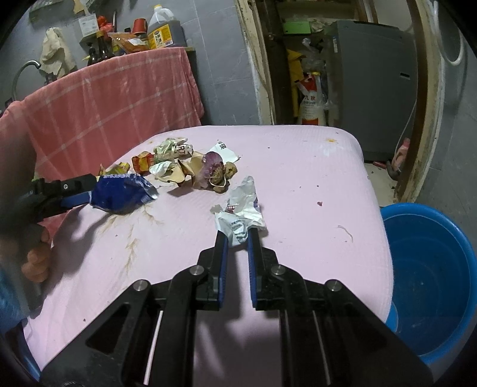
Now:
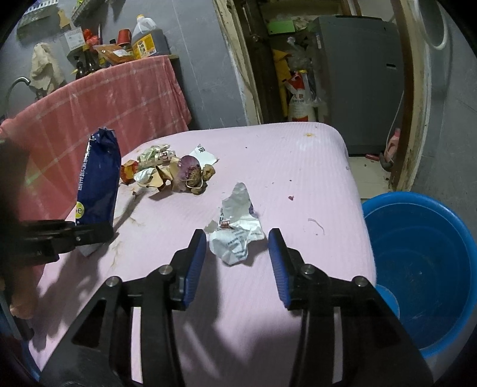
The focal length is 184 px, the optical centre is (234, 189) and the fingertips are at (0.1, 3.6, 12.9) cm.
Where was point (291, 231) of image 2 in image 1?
[319, 236]
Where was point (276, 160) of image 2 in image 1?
[300, 163]
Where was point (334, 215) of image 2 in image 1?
[360, 223]
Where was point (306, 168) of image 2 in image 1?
[332, 175]
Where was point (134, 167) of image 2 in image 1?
[148, 159]
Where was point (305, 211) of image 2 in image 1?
[333, 218]
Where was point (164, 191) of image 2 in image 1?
[184, 186]
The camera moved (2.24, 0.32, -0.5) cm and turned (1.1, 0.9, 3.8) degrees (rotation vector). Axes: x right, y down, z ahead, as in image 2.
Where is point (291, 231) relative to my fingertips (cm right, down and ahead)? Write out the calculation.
Same point in image 1: (319, 236)
Lens distortion: too large to triangulate
Depth by eye ≈ 12.2 cm
Right of the camera ≈ 4.0 cm
Down from the camera ≈ 3.0 cm
Offset = (right, down, depth) − fingertips = (4.0, 3.0, 12.2) − (0.1, 3.6, 12.9) = (3.9, -0.6, -0.7) cm
Between the fingers? maybe
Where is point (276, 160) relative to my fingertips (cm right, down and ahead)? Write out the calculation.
Same point in image 1: (300, 163)
Lens distortion: too large to triangulate
Depth by eye ≈ 20.1 cm
Right of the camera = (x − centre x) × depth / focal length = (276 − 234) × 20.1 / 184 = 4.6 cm
Down from the camera = (y − centre y) × depth / focal length = (160 − 189) × 20.1 / 184 = -3.2 cm
Offset = (right, down, depth) − fingertips = (4.6, -3.2, 20.1) − (0.1, 3.6, 12.9) = (4.5, -6.8, 7.2) cm
Between the fingers? no
